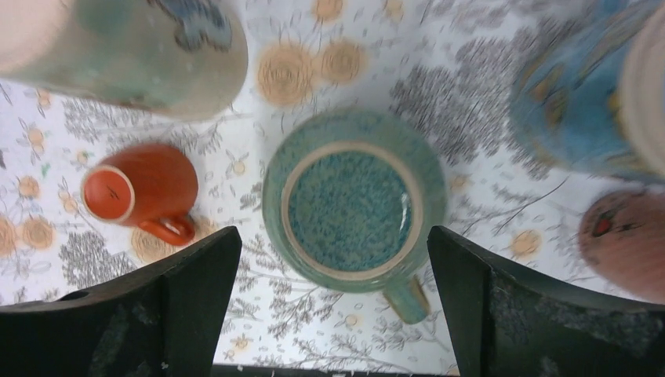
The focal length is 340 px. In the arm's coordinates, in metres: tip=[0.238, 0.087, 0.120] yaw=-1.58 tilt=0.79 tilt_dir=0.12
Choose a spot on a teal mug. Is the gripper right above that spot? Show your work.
Teal mug: at (353, 212)
Where the gripper would land: (340, 223)
Error right in the image: about 0.006 m
Error up in the image: about 0.006 m
Image right, in the arm's axes = (cos(yaw), sin(yaw)) = (cos(-1.58), sin(-1.58)) = (-0.009, -1.000)
Image up, in the arm's axes = (-sin(yaw), cos(yaw)) = (1.000, -0.009)
Move = error right * image right + error up * image up = 0.006 * (-0.009, -1.000) + 0.006 * (1.000, -0.009) = (0.006, -0.006) m
New position = tip + move = (0.238, 0.087) + (0.006, -0.006) = (0.244, 0.081) m
Distance to move = sqrt(0.006^2 + (-0.006)^2) = 0.008 m
Lined up (within 0.02 m)? 0.008 < 0.02, so yes
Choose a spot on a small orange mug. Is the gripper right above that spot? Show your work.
Small orange mug: at (137, 192)
Where the gripper would land: (340, 223)
Error right in the image: about -0.134 m
Error up in the image: about 0.013 m
Image right, in the arm's axes = (cos(yaw), sin(yaw)) = (cos(-1.58), sin(-1.58)) = (-0.009, -1.000)
Image up, in the arm's axes = (-sin(yaw), cos(yaw)) = (1.000, -0.009)
Move = error right * image right + error up * image up = -0.134 * (-0.009, -1.000) + 0.013 * (1.000, -0.009) = (0.014, 0.134) m
New position = tip + move = (0.238, 0.087) + (0.014, 0.134) = (0.252, 0.221) m
Distance to move = sqrt(0.014^2 + 0.134^2) = 0.135 m
Lined up (within 0.02 m)? 0.135 >= 0.02, so no
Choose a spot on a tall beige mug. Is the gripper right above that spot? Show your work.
Tall beige mug: at (125, 47)
Where the gripper would land: (340, 223)
Error right in the image: about -0.087 m
Error up in the image: about 0.080 m
Image right, in the arm's axes = (cos(yaw), sin(yaw)) = (cos(-1.58), sin(-1.58)) = (-0.009, -1.000)
Image up, in the arm's axes = (-sin(yaw), cos(yaw)) = (1.000, -0.009)
Move = error right * image right + error up * image up = -0.087 * (-0.009, -1.000) + 0.080 * (1.000, -0.009) = (0.081, 0.086) m
New position = tip + move = (0.238, 0.087) + (0.081, 0.086) = (0.319, 0.173) m
Distance to move = sqrt(0.081^2 + 0.086^2) = 0.118 m
Lined up (within 0.02 m)? 0.118 >= 0.02, so no
